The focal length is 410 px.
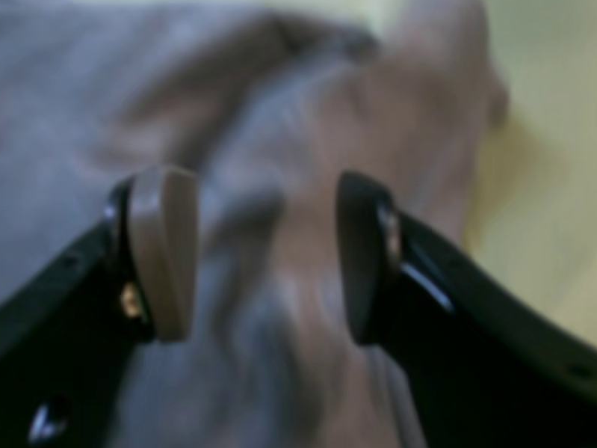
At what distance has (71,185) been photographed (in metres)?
0.201

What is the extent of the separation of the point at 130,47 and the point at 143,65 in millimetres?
21

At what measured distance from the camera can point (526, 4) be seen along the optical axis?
8.84 inches

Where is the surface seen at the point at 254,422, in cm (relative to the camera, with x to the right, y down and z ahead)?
(-1.8, 8.0, 16.3)

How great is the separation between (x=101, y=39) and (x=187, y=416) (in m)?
0.209

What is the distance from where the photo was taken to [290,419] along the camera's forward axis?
6.39 inches

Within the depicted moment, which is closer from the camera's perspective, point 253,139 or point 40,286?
point 40,286

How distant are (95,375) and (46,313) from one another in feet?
0.066

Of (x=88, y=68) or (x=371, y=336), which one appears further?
(x=88, y=68)

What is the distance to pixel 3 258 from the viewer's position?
0.189 metres

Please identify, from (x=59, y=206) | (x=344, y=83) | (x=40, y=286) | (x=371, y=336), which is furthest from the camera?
(x=59, y=206)

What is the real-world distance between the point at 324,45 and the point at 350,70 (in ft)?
0.236

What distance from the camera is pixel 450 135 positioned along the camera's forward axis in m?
0.168

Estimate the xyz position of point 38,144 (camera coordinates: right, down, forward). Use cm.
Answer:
(-13.9, -4.2, 20.9)

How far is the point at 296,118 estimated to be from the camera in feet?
0.501

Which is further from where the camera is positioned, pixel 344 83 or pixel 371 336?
pixel 344 83

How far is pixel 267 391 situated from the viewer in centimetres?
16.5

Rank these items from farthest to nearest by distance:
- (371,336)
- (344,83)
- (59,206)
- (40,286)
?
(59,206) > (344,83) > (371,336) > (40,286)

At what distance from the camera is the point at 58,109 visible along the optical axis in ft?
0.705

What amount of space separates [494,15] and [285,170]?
154 millimetres

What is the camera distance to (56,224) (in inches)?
7.64

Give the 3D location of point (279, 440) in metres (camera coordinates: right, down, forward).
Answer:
(-0.008, 0.086, 0.161)
